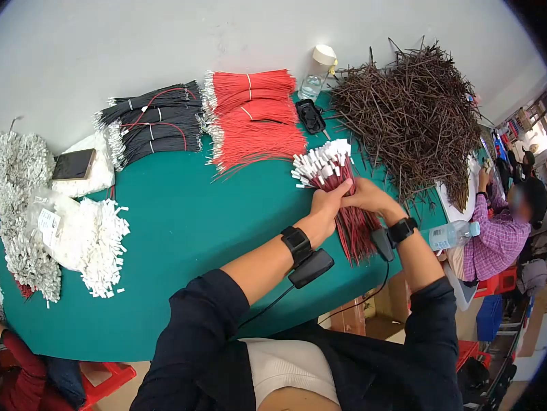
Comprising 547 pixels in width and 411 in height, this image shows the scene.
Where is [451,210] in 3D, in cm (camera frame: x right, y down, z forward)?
(70.1, 1.3, 60.2)

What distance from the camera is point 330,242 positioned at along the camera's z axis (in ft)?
1.59

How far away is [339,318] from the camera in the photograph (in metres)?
1.03

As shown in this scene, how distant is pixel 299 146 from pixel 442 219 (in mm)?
571

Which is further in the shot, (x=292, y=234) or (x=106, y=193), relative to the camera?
(x=106, y=193)

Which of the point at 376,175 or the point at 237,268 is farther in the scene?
the point at 376,175

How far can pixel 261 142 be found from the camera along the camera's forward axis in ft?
1.58

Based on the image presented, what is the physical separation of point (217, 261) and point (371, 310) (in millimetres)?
1261

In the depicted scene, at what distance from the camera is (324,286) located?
42.5 cm

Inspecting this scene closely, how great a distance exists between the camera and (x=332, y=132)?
1.873 ft

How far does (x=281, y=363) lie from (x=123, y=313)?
1.166 feet

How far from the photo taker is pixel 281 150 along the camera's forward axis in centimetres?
49.1

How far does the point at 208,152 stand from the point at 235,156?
6.4cm

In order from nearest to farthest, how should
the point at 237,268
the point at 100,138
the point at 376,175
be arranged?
the point at 237,268 < the point at 100,138 < the point at 376,175

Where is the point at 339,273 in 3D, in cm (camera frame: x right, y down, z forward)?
(15.4, 15.5, 45.4)

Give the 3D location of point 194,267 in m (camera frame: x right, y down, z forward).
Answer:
(-0.159, 0.125, 0.393)

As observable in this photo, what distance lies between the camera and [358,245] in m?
0.44

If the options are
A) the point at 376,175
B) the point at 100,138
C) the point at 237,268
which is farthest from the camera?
the point at 376,175

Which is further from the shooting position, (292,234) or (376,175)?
(376,175)

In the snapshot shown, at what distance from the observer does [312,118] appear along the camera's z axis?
0.54m

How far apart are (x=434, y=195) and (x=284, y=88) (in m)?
0.61

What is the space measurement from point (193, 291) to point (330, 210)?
256 mm

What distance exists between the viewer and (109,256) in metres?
0.34
